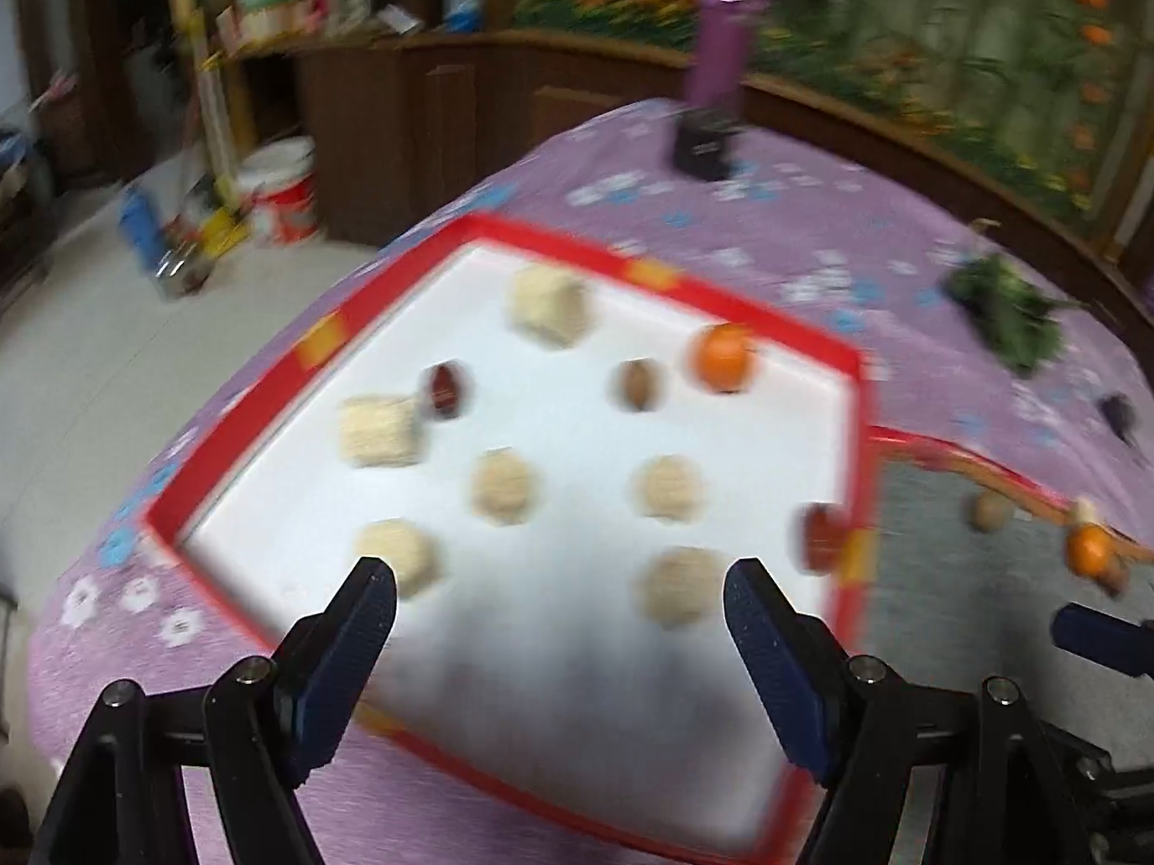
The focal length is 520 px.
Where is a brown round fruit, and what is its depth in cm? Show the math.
Location: (638, 378)
Endpoints: (639, 359), (639, 410)
Apparent size = 410 - 359 = 51 px
Physical size ≈ 2.3 cm
Distance = focal length · physical size / apparent size = 520 · 2.3 / 51 = 23.5 cm
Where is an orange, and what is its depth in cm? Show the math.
Location: (726, 352)
Endpoints: (723, 323), (723, 392)
Apparent size = 392 - 323 = 69 px
Physical size ≈ 3.4 cm
Distance = focal length · physical size / apparent size = 520 · 3.4 / 69 = 25.6 cm
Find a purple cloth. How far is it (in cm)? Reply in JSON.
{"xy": [810, 235], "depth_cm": 39.5}
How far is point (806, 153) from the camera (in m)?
0.55
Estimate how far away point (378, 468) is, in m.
0.21
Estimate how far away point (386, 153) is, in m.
1.29
